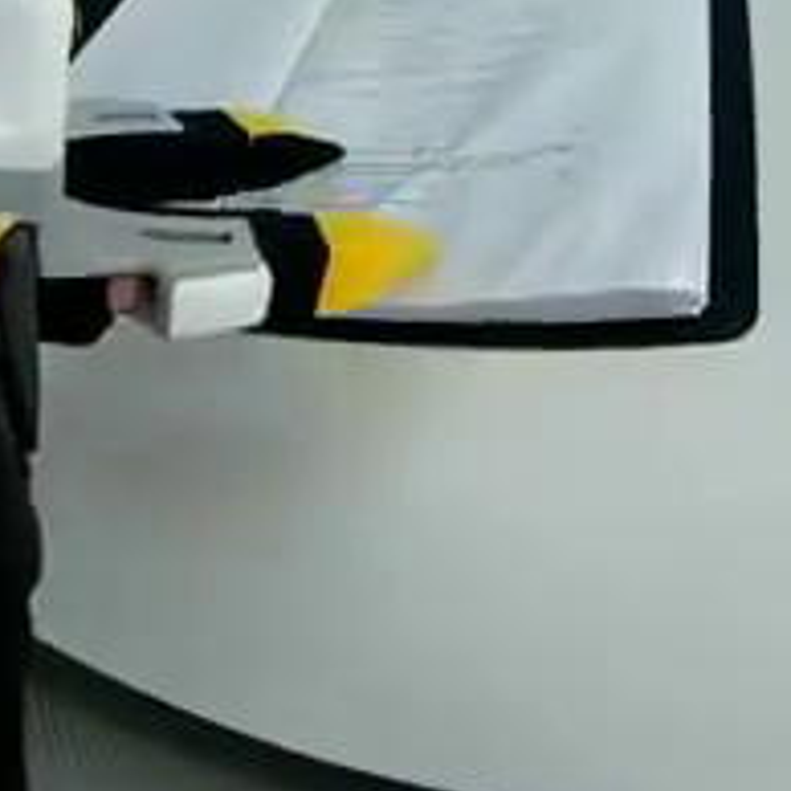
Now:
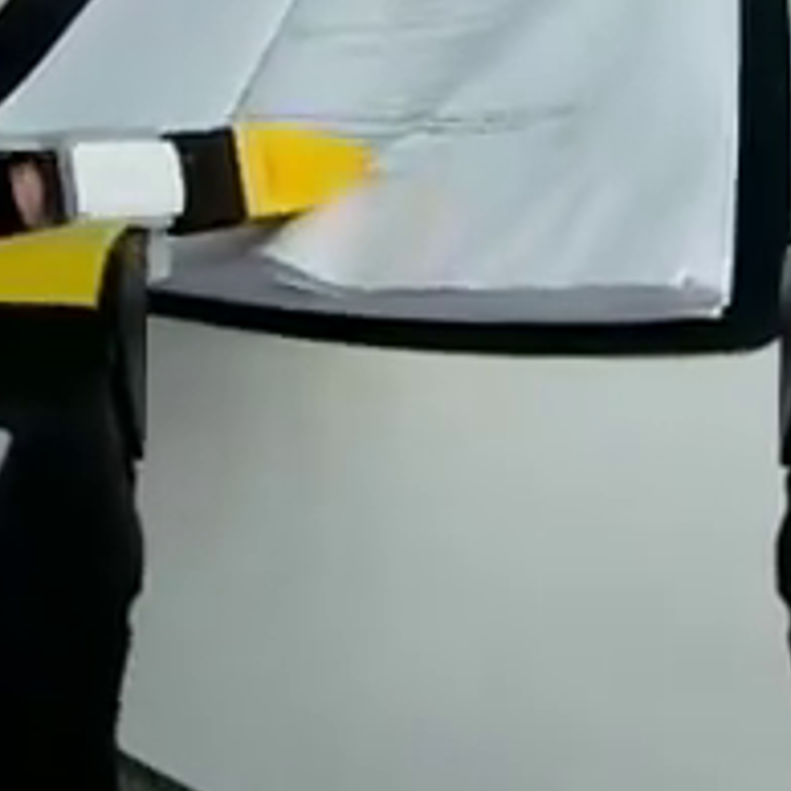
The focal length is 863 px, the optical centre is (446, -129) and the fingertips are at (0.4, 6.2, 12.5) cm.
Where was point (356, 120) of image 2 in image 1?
[370, 153]
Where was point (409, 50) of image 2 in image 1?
[414, 94]
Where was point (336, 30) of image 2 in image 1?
[343, 75]
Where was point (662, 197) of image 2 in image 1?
[650, 219]
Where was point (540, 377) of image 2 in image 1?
[546, 368]
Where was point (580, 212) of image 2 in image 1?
[581, 232]
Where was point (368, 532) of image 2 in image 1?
[406, 500]
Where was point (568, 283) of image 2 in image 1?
[571, 291]
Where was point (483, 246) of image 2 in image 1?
[497, 264]
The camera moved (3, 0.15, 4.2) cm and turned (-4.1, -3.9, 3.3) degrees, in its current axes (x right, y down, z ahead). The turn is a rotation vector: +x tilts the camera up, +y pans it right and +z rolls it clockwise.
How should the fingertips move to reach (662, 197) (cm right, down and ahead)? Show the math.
Same point in image 1: (650, 219)
Lens distortion: too large to triangulate
Estimated depth: about 20.3 cm
Right of the camera: about 5.5 cm
Down from the camera: about 8.3 cm
Offset = (right, down, depth) - fingertips = (5.5, 8.3, 20.3) - (0.4, 6.2, 12.5) = (5.1, 2.1, 7.8) cm
Between the fingers? no
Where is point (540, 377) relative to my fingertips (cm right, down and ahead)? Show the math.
Same point in image 1: (546, 368)
Lens distortion: noticeable, but triangulation still works here
Without the rotation = (546, 368) rotated by (4.1, 3.9, -3.3) degrees = (627, 286)
Shift in y = 286 - 377 = -91 px
Pixels from centre = 286 - (-129) = 415 px
Depth = (focal length * move down - pixels from centre * move ahead) / shift = (863 * 0.15 - 415 * 4.2) / (-91) = (129.45 - 1743) / (-91) = -1613.55 / (-91) = 17.7 cm
Right of the camera: about 2.2 cm
Down from the camera: about 11.9 cm
Offset = (right, down, depth) - fingertips = (2.2, 11.9, 17.7) - (0.4, 6.2, 12.5) = (1.8, 5.7, 5.2) cm
Between the fingers? no
